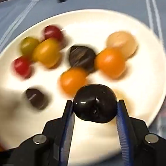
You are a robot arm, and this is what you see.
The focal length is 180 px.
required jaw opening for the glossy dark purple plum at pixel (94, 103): 3.0 cm.
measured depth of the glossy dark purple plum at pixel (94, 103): 11.5 cm.
